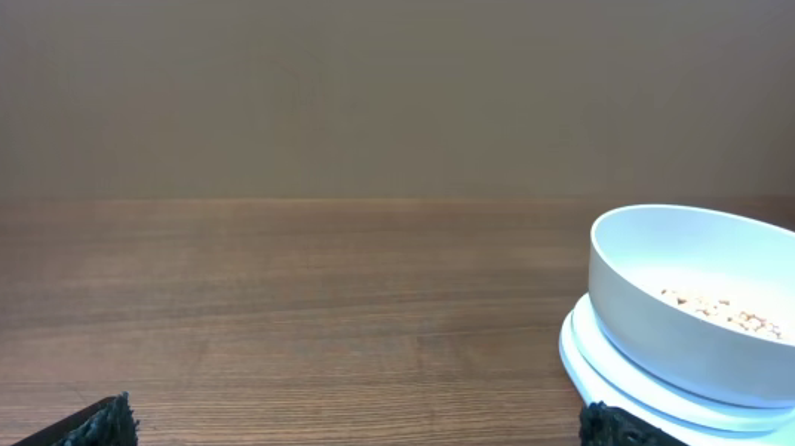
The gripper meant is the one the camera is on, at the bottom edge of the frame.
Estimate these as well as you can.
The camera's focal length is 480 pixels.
[INFO] fingertips nearer the scale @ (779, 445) or the bowl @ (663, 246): scale
